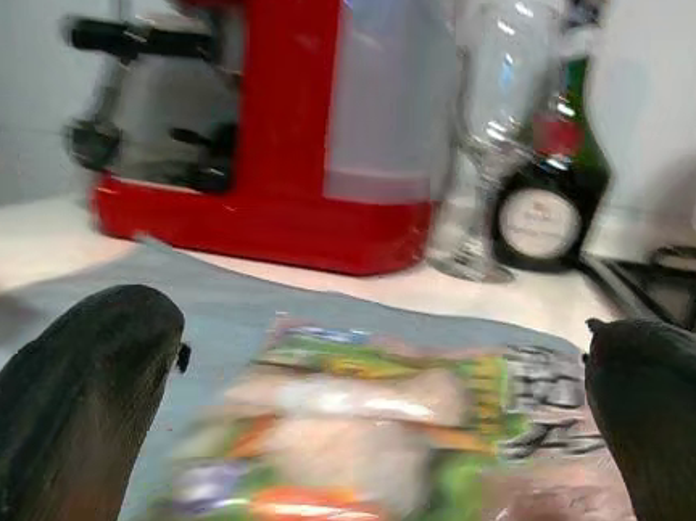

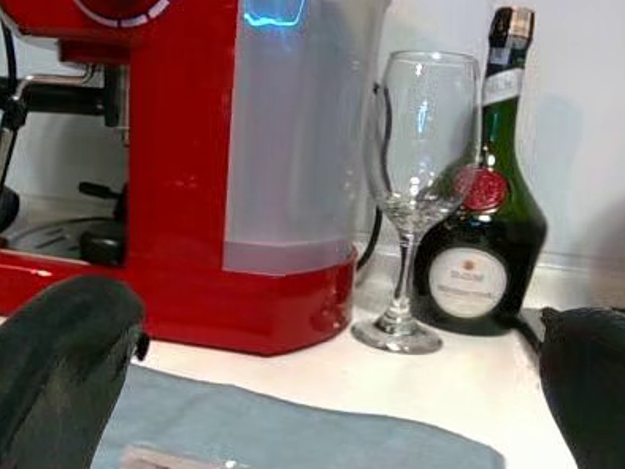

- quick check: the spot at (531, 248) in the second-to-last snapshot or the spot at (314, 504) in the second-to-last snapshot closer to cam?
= spot at (314, 504) in the second-to-last snapshot
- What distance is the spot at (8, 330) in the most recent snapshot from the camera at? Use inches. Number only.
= 2.8
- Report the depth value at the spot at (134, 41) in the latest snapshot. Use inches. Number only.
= 15.3
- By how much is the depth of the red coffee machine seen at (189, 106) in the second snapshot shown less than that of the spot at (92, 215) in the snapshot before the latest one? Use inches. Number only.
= 5.7
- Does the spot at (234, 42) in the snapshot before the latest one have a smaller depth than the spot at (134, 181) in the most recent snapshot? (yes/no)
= No.
